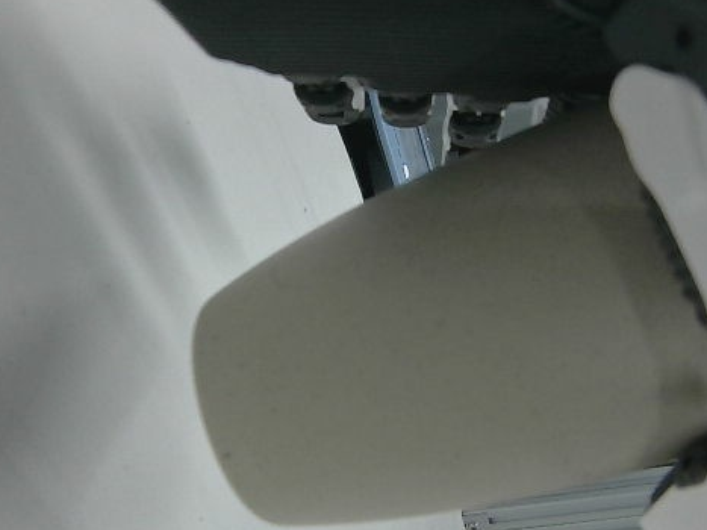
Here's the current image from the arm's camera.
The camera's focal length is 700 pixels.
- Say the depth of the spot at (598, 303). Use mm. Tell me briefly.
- 102 mm or so.
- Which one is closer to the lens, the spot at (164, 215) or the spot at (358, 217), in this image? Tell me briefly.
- Closer: the spot at (358, 217)
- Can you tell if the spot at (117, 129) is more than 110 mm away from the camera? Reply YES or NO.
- YES
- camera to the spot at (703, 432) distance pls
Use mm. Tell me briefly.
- It's about 103 mm away.
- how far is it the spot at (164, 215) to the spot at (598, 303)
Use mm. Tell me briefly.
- Approximately 212 mm.
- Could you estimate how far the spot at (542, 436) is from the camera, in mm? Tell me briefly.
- Close to 110 mm.
